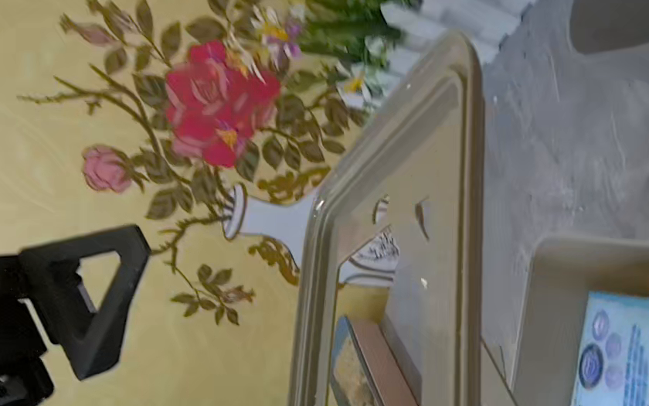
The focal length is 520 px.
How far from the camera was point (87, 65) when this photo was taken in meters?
0.639

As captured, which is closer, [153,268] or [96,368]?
[96,368]

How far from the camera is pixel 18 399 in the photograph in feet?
0.899

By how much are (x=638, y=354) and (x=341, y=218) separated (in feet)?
0.596

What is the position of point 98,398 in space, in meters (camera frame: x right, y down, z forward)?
(-0.276, 0.237, 0.726)

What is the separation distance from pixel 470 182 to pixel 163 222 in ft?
1.993

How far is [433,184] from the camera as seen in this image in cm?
13.4

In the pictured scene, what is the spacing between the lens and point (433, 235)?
0.413 ft

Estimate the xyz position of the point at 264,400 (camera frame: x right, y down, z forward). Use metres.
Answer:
(-0.079, 0.266, 0.759)

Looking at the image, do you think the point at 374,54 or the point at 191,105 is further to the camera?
the point at 191,105

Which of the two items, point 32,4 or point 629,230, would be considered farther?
point 32,4

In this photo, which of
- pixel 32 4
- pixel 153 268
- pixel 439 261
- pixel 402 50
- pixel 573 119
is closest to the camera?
pixel 439 261

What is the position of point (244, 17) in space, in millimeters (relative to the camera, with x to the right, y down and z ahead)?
(-78, -187, 644)

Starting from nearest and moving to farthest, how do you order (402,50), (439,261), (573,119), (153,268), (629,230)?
(439,261) < (629,230) < (573,119) < (402,50) < (153,268)

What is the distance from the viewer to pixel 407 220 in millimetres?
143

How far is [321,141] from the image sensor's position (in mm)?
684

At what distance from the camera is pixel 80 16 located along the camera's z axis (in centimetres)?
62.8

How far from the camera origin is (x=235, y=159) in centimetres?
67.8

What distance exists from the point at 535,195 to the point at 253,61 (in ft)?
1.233

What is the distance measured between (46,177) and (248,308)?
0.255m

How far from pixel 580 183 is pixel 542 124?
7.7cm

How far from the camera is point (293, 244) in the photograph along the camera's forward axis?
712mm

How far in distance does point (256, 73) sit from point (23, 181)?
0.267 m
